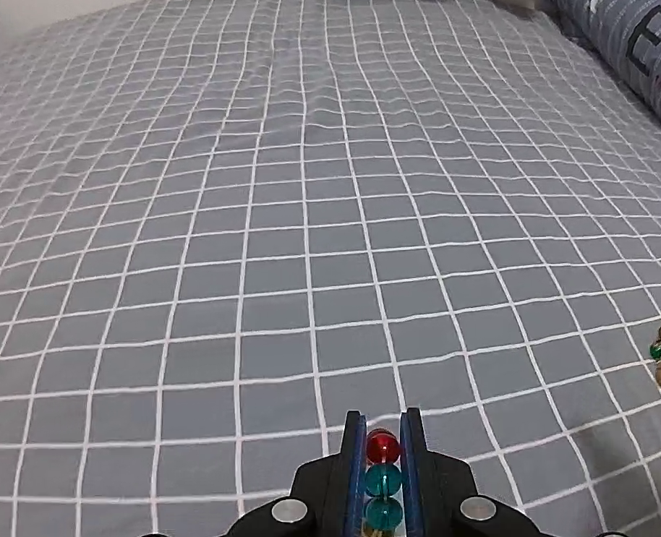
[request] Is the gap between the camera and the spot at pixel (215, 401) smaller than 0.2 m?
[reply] no
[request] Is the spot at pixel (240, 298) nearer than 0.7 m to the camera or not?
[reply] yes
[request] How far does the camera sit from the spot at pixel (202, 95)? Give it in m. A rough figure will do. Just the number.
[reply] 0.58
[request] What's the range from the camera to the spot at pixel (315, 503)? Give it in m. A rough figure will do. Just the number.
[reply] 0.07
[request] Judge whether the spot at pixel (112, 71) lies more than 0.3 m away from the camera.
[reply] yes
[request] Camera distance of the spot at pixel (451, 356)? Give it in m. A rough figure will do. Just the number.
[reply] 0.28
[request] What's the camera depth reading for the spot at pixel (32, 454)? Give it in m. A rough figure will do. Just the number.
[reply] 0.22
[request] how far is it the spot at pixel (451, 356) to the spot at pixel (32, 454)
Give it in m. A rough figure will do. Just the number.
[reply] 0.28
